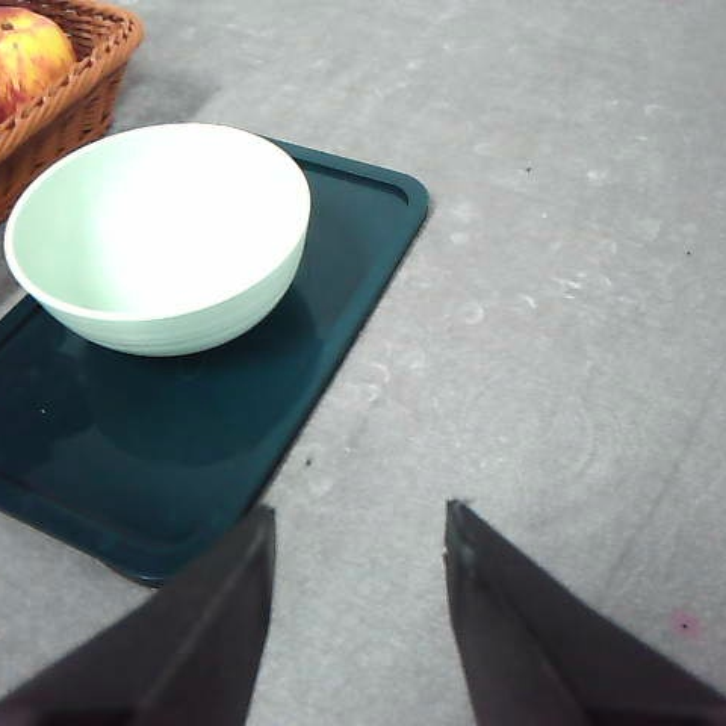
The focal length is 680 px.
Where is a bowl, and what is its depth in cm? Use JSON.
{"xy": [155, 241], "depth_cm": 34.8}
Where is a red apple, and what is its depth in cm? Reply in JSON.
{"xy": [9, 53], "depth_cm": 37.2}
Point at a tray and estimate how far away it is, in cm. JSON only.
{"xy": [130, 457], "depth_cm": 29.6}
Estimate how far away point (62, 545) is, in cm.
27.6
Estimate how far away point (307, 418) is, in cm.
31.2
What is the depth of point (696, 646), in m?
0.249
